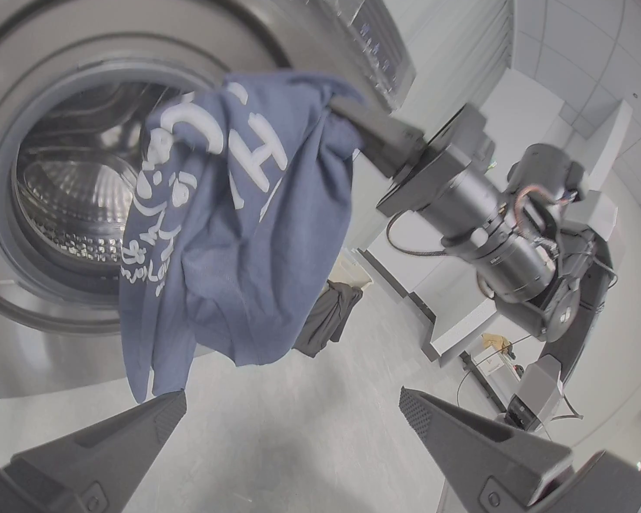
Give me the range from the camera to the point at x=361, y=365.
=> 1.024 m.
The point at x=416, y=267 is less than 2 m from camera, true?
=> Nope.
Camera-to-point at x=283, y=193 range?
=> 0.148 m.
